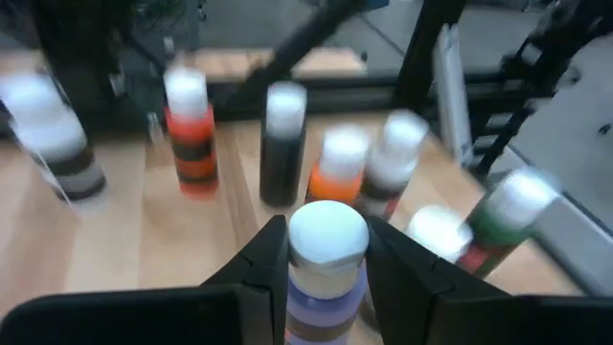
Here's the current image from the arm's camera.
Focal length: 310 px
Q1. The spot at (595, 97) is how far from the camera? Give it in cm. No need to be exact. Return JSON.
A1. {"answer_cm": 259}

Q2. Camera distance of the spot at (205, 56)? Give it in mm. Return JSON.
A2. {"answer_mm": 457}

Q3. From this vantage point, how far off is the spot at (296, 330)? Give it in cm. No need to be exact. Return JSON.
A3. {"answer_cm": 12}

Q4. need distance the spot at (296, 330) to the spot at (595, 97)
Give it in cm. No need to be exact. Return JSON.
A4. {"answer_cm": 354}

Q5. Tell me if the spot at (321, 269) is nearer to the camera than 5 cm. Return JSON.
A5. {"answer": false}

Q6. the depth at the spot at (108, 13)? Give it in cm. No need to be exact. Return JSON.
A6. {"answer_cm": 25}

